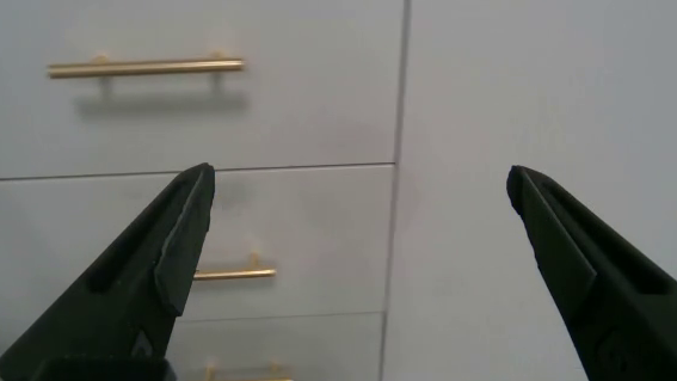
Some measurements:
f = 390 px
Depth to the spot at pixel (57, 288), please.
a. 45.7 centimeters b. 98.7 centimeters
a. 45.7 centimeters

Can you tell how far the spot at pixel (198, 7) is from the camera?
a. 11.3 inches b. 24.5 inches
a. 11.3 inches

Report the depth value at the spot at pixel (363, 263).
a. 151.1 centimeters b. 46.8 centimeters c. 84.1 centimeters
b. 46.8 centimeters

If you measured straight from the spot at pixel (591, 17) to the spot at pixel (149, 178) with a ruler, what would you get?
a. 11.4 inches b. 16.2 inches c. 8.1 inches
b. 16.2 inches

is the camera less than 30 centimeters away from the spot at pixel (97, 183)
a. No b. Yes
a. No

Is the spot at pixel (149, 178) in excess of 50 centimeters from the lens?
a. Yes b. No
b. No

